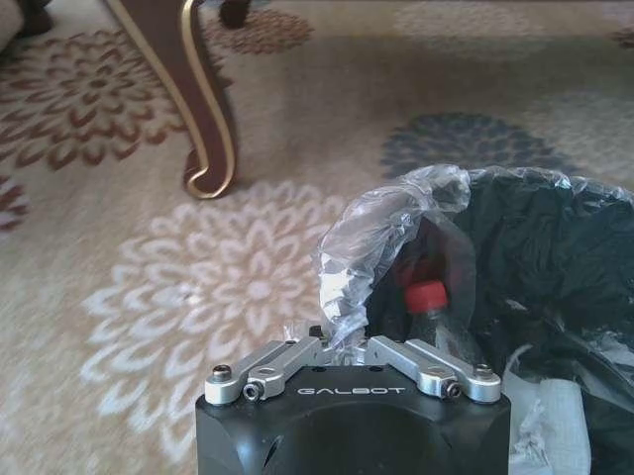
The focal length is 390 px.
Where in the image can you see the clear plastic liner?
[387, 229]

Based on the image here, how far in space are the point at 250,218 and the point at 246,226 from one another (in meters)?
0.017

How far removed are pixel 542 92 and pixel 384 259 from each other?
0.988 m

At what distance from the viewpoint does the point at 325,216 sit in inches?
25.28

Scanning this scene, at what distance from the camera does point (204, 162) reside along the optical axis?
600 mm

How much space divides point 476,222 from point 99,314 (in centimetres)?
48.9

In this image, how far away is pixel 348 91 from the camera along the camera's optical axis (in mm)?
897

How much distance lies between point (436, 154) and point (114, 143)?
0.620 m

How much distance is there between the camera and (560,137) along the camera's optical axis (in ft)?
2.662

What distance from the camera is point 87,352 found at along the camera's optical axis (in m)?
0.477

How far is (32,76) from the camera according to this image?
885 mm

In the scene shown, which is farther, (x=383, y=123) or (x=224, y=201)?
(x=383, y=123)

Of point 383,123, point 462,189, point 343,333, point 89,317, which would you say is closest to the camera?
point 343,333

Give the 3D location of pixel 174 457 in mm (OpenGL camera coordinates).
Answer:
(-151, -225, -408)

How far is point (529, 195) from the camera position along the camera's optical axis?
21.0 centimetres

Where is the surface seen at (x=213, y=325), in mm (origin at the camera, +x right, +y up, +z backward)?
(-137, -106, -508)

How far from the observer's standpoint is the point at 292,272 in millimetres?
567
